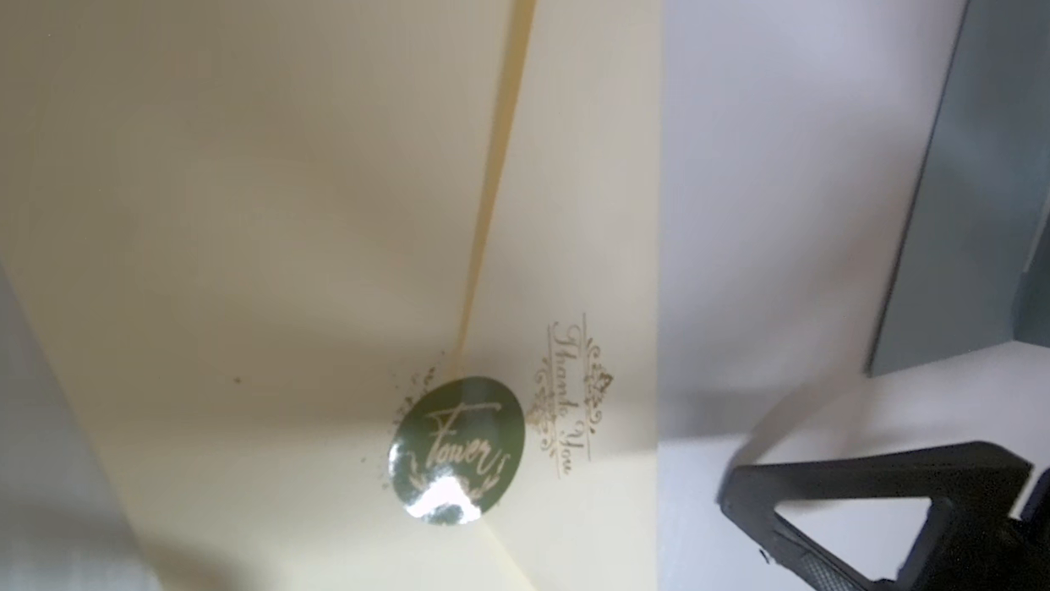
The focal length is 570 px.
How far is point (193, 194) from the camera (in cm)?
8.0
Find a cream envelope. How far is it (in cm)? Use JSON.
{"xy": [204, 49], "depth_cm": 7.5}
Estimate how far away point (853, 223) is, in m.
0.16
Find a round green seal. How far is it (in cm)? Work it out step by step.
Position in the image: (457, 440)
Edge pixels: (428, 522), (486, 377)
Span in pixels = √((486 - 428)² + (522 - 377)²) = 156 px
Real span ≈ 3.2 cm
Distance = focal length · real span / span in pixels = 570 · 3.2 / 156 = 11.7 cm
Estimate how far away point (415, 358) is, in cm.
10.5
